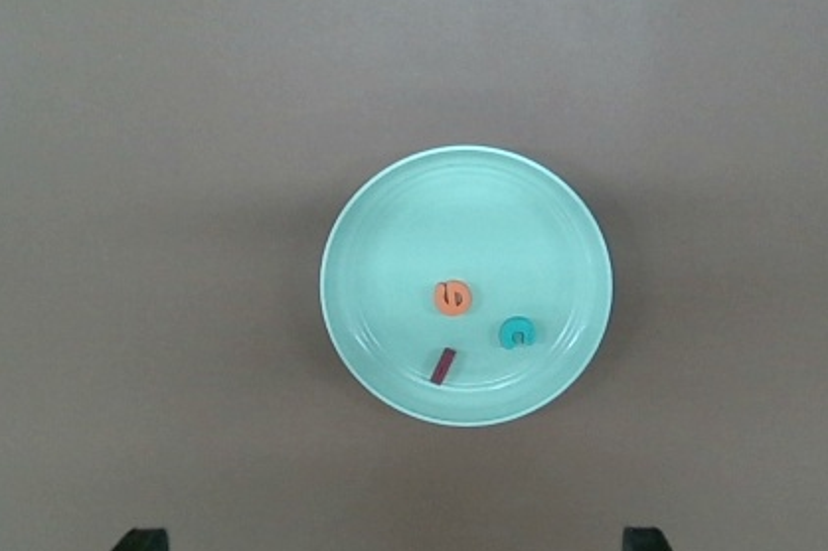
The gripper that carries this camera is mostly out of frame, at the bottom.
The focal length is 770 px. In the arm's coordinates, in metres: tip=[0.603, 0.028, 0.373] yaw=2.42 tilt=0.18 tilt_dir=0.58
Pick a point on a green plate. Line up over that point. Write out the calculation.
Green plate: pixel (483, 218)
Going straight down, the gripper lands at: (456, 206)
Error right in the picture ~ 0.017 m
Error up in the picture ~ -0.009 m
Picture right, in the arm's axes = (cos(yaw), sin(yaw)) = (cos(2.42), sin(2.42)) = (-0.751, 0.661)
Picture up, in the arm's axes = (-sin(yaw), cos(yaw)) = (-0.661, -0.751)
Move = error right * picture right + error up * picture up = 0.017 * (-0.751, 0.661) + (-0.009) * (-0.661, -0.751) = (-0.007, 0.018) m
Target = tip + move = (0.603, 0.028) + (-0.007, 0.018) = (0.596, 0.046) m
Distance to move = sqrt((-0.007)**2 + 0.018**2) = 0.019 m
Lined up before moving (within 0.02 m)? 0.019 < 0.02, so yes
